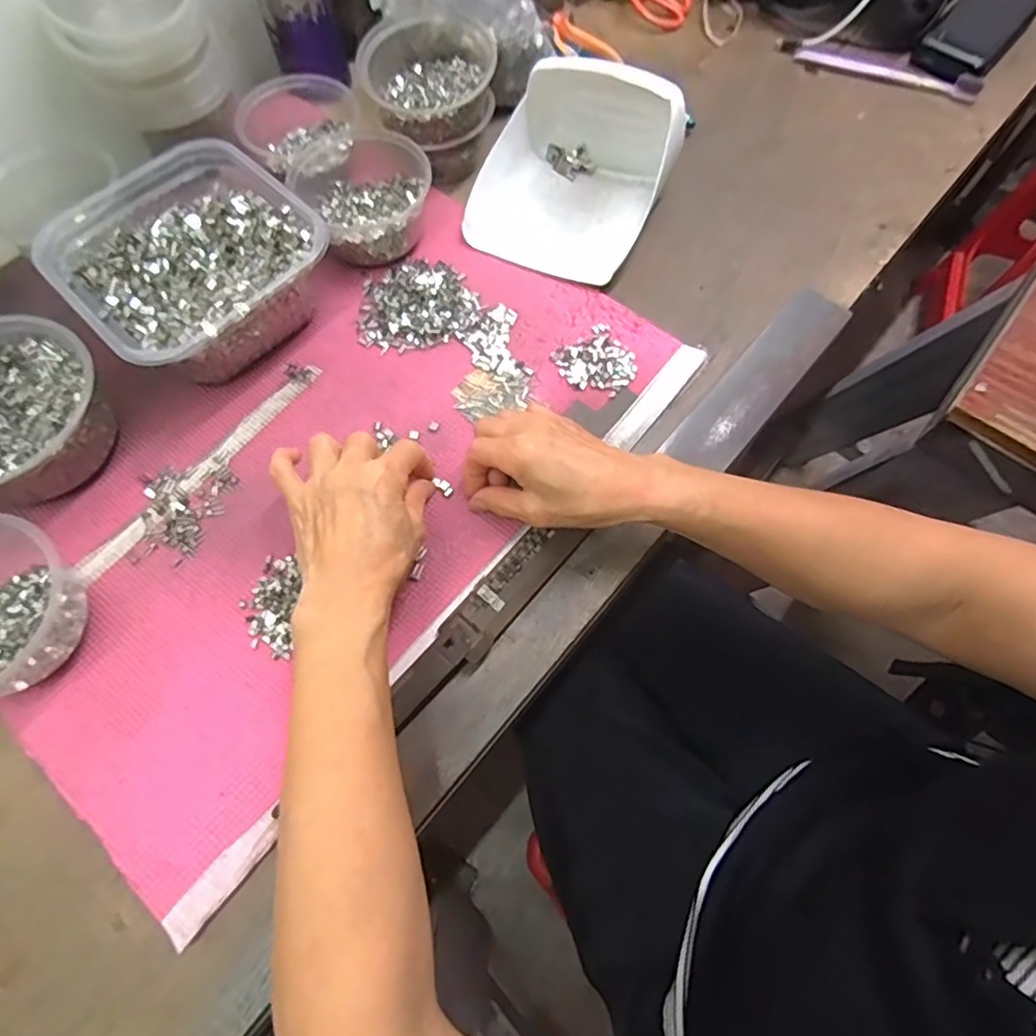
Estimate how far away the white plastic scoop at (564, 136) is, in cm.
52.1
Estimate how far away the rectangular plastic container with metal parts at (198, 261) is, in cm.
47.9
